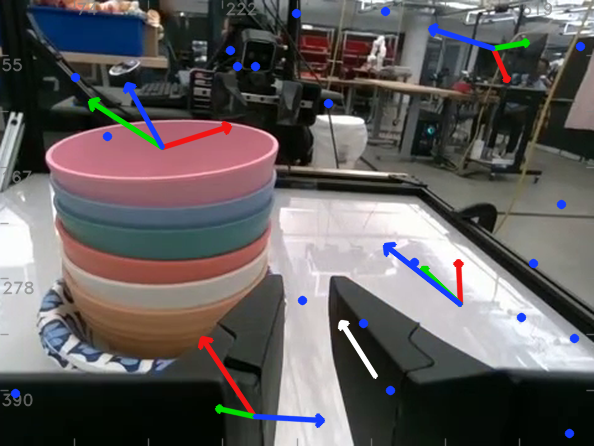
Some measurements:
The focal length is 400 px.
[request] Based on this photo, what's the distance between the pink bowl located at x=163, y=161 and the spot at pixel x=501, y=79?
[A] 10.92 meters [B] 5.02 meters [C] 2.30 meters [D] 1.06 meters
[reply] B
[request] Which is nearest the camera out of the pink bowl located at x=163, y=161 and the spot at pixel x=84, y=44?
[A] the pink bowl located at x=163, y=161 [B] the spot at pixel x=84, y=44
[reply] A
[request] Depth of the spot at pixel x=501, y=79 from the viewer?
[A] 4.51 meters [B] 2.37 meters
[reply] A
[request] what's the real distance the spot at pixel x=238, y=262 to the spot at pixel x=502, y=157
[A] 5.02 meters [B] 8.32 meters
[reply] A
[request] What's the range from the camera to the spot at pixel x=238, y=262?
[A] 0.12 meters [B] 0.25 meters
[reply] B
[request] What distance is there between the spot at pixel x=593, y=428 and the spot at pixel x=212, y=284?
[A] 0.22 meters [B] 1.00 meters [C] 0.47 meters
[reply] A
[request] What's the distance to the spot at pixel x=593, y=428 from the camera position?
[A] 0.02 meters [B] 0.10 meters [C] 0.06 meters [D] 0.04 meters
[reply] D
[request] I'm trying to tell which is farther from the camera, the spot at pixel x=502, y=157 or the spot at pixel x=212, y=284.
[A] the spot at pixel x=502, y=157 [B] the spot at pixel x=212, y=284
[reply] A
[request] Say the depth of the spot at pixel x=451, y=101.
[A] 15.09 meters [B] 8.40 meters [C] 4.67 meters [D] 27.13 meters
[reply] C
